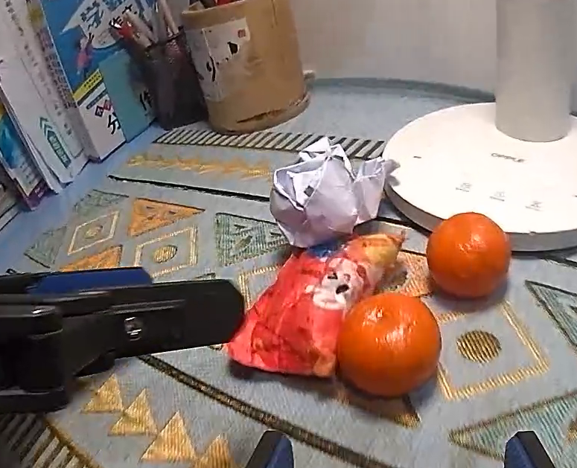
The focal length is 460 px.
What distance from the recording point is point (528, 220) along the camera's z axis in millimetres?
201

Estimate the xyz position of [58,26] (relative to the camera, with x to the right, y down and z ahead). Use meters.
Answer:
(-0.239, -0.214, 0.387)

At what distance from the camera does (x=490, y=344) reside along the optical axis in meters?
0.17

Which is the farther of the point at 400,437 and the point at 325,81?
the point at 325,81

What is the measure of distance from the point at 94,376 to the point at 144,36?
35.9cm

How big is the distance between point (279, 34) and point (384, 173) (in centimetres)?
19.9

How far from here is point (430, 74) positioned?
0.36 meters

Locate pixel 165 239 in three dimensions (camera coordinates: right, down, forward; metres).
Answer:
(-0.083, 0.002, 0.305)

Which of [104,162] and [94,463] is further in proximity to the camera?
[104,162]

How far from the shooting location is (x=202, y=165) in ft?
1.25

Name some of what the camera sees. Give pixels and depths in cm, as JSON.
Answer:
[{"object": "red snack packet", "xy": [300, 318], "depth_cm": 18.3}, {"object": "crumpled white paper ball", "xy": [322, 199], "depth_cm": 20.2}, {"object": "brown pen pot", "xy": [248, 57], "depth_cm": 36.3}]

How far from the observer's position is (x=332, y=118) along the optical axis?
384mm

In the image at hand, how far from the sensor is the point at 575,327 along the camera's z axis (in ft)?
0.54

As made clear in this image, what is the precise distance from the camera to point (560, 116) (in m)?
0.25

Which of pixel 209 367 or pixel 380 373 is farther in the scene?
pixel 209 367

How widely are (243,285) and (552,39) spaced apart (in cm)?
22.3

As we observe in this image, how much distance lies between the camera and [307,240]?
216mm

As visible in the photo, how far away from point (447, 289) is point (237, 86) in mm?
268
